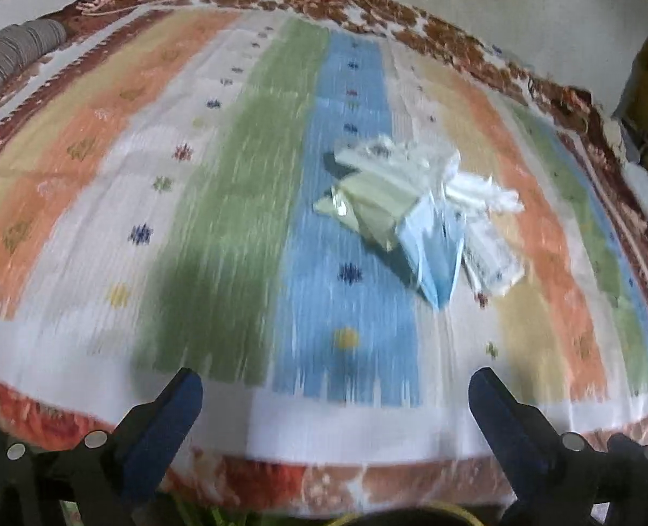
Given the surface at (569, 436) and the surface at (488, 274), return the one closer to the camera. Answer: Comparing the surface at (569, 436) and the surface at (488, 274), the smaller distance from the camera belongs to the surface at (569, 436).
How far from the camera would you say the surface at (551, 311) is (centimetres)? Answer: The surface at (551, 311) appears at a camera distance of 33 cm.
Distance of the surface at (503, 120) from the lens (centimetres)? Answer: The photo places the surface at (503, 120) at a depth of 65 cm.
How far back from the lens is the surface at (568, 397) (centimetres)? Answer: The surface at (568, 397) has a depth from the camera of 26 cm.
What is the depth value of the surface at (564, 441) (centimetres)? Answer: The camera is separated from the surface at (564, 441) by 6 cm.
